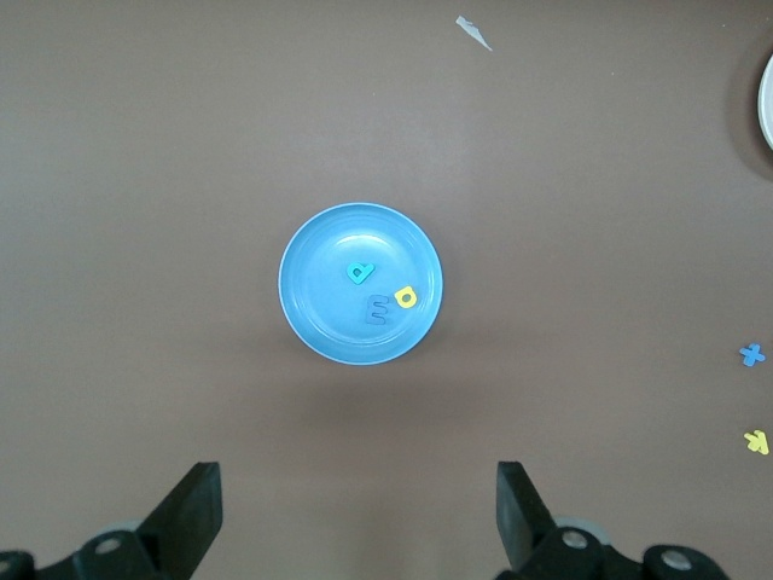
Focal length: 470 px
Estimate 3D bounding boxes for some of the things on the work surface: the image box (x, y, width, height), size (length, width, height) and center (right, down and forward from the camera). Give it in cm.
- blue plate: [278, 203, 165, 162]; [19.4, 18.9, 2.1]; [-3.2, -0.7, 58.0] cm

